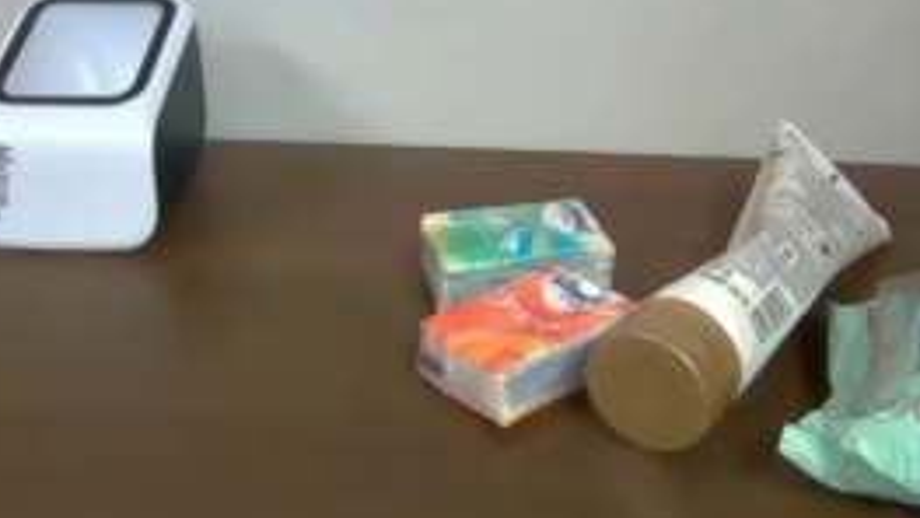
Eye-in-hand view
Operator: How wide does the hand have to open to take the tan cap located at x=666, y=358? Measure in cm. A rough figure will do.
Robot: 5 cm.
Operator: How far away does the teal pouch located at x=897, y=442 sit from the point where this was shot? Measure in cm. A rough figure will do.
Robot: 35 cm.
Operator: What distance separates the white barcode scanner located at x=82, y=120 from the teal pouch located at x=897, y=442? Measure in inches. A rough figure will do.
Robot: 14 in.
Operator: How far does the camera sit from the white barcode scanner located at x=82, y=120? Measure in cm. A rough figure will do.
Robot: 50 cm.
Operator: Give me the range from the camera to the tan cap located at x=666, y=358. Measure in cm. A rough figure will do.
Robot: 39 cm.
